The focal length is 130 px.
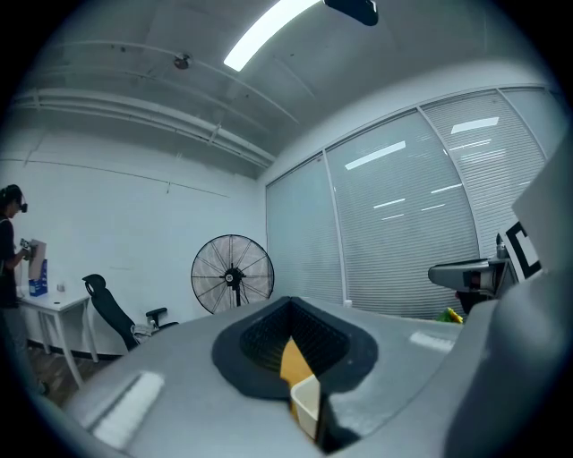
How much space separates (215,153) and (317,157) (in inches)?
60.56

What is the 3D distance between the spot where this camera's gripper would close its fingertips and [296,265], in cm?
138.2

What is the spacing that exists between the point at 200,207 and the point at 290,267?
1336 mm

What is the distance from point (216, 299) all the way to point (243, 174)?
1.832 m

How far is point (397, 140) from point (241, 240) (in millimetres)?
1622

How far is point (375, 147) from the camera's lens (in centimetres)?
95.9

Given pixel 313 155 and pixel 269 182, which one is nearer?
pixel 313 155

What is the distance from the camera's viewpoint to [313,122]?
1.451 meters

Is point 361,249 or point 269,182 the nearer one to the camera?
point 361,249

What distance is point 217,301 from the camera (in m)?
1.029

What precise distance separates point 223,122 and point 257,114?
1.785 ft

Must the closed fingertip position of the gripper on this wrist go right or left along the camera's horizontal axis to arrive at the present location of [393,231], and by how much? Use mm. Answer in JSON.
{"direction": "right", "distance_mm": 781}

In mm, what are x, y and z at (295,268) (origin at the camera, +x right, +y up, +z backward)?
(94, -430, -1448)

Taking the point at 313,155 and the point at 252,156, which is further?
the point at 252,156

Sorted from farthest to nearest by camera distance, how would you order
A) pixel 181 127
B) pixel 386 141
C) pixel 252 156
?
1. pixel 252 156
2. pixel 181 127
3. pixel 386 141

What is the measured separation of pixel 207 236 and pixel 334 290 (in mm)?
1529

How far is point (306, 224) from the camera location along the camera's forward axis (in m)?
1.417

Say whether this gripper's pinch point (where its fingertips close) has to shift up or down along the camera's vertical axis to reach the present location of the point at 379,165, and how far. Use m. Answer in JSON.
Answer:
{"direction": "up", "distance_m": 0.600}

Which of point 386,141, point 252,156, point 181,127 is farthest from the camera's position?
point 252,156

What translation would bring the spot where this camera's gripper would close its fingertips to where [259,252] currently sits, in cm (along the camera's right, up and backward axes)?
(-25.9, -15.1, -107.0)

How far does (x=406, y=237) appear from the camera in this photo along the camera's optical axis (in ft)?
2.581

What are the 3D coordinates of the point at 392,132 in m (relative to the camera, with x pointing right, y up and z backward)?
(0.916, 0.848, -0.843)

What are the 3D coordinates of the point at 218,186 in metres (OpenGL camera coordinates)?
(-0.973, 0.611, -1.727)

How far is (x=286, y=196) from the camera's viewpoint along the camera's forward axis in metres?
1.668

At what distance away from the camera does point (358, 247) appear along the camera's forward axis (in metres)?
1.032

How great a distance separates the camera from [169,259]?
1.168m

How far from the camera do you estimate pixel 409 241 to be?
0.766 meters
